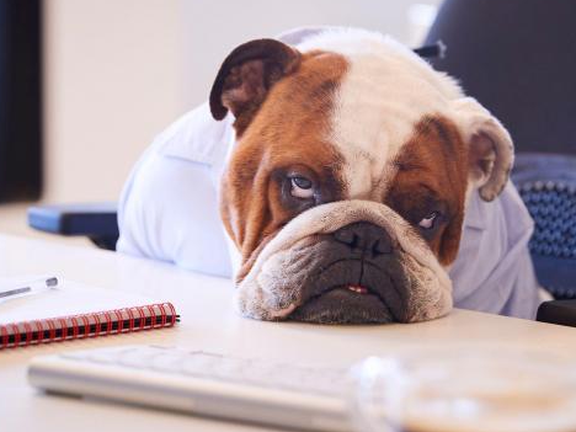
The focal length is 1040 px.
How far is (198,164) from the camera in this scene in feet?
3.79

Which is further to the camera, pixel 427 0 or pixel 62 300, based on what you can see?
pixel 427 0

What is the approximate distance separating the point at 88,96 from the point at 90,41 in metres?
0.19

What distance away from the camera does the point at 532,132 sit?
143 centimetres

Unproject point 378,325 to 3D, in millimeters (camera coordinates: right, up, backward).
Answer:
(84, -101, -962)

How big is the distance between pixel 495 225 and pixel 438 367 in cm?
72

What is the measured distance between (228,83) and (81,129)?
8.80ft

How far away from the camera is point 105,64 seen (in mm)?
3571

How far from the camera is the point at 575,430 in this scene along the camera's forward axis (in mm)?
414

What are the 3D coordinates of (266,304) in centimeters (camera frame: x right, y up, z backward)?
(-2, -8, -95)

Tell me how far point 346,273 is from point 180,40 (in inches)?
93.4

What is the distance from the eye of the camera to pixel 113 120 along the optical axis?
357 cm

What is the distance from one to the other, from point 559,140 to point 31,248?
0.71 m

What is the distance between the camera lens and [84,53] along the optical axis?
11.8ft

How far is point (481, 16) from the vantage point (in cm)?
149

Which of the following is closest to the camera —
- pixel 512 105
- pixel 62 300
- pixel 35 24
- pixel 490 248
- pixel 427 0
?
pixel 62 300

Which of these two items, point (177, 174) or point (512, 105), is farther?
point (512, 105)

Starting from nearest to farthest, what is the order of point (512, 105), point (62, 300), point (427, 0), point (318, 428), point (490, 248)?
point (318, 428)
point (62, 300)
point (490, 248)
point (512, 105)
point (427, 0)

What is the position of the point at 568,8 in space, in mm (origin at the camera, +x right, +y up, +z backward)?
(382, 284, -1423)

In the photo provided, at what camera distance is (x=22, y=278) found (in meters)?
0.97

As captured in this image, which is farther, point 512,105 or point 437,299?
point 512,105

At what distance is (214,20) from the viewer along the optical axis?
310 cm

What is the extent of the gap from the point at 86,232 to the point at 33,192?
95.1 inches
